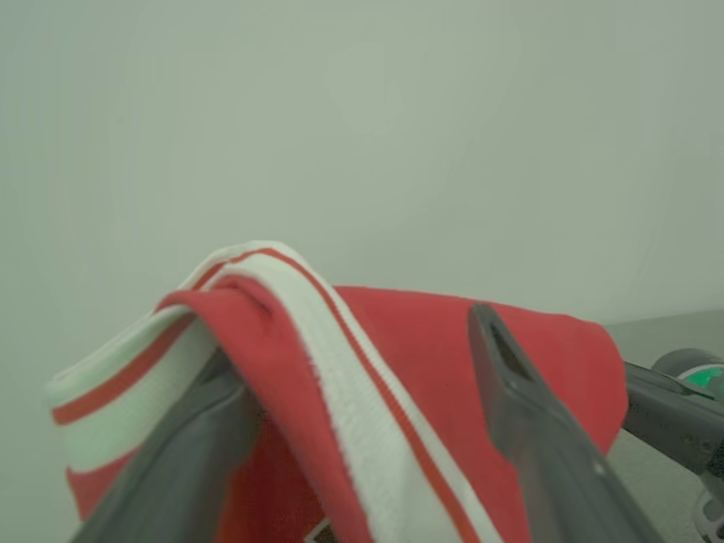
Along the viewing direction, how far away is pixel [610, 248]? I'd say 85.2 cm.
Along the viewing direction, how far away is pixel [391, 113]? I'd say 59.7 cm.
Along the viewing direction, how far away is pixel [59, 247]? I'd say 50.2 cm.
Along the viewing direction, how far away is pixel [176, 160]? I'd say 51.9 cm.
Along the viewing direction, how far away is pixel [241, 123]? I'd say 53.1 cm.
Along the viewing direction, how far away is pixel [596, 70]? I'd say 68.2 cm.
